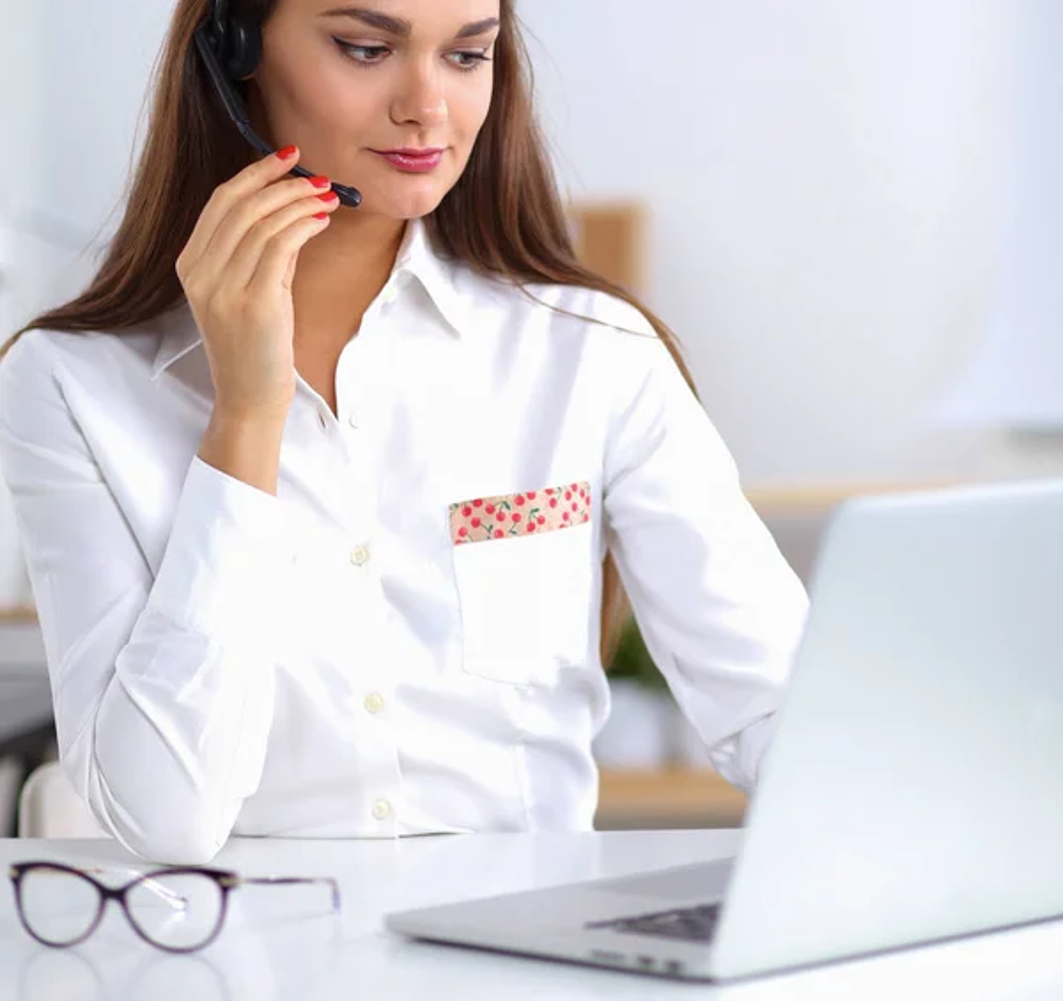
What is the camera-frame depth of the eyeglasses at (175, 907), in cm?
304.6
